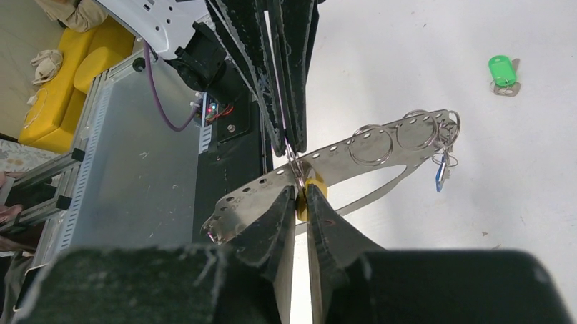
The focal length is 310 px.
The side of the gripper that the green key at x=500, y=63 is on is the right.
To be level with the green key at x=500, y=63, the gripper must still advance 23.7 centimeters.
